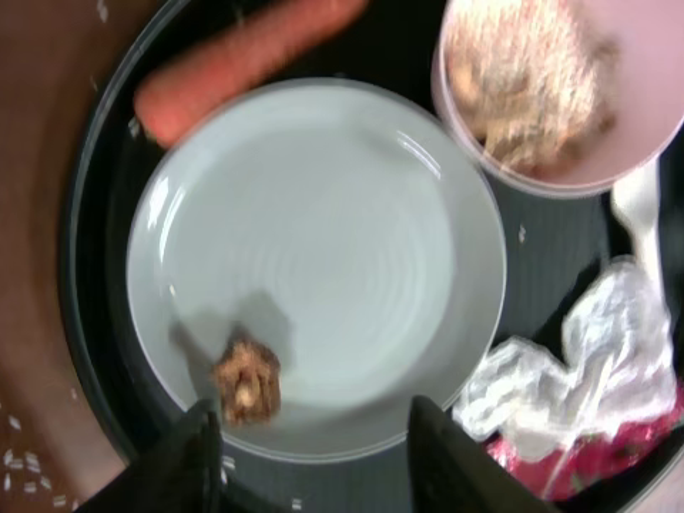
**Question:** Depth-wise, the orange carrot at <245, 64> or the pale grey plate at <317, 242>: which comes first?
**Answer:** The orange carrot is in front.

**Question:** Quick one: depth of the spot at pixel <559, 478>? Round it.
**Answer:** Approximately 27 centimeters.

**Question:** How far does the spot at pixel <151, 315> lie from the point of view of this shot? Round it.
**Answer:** About 22 centimeters from the camera.

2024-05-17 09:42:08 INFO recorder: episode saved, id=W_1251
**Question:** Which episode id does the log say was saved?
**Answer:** W_1251

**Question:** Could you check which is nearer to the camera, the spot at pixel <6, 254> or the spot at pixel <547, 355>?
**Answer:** Should be the spot at pixel <6, 254>.

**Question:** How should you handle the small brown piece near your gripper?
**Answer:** Grip it gently, as it looks crumbly and could break apart.

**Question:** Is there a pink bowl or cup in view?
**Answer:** Yes, there is a pink one in the upper right.

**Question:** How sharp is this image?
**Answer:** Rather blurry

